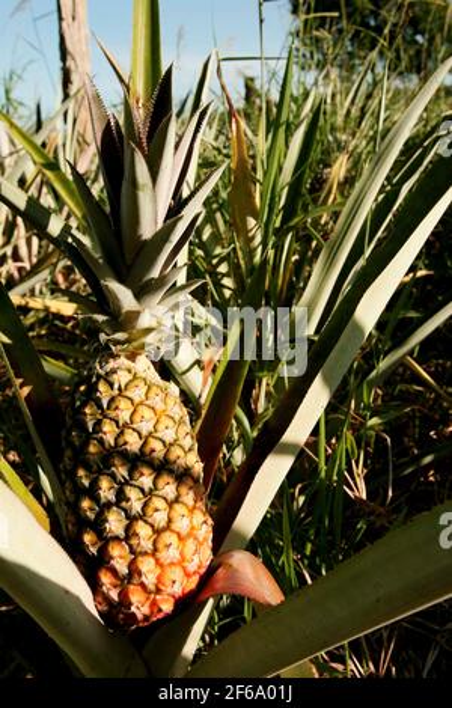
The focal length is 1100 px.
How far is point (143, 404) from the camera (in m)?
0.736
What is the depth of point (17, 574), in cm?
61.7
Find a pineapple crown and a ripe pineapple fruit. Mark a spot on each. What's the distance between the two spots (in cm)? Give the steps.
Pineapple crown: at (140, 211), depth: about 71.7 cm
Ripe pineapple fruit: at (121, 386), depth: about 73.8 cm
Gap in the image plane: about 11.5 cm
Depth gap = 73.8 - 71.7 = 2.1 cm
Total distance = sqrt(gap in the image plane^2 + depth gap^2) = sqrt(11.5^2 + 2.1^2) = 11.7 cm
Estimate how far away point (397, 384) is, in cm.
104.8
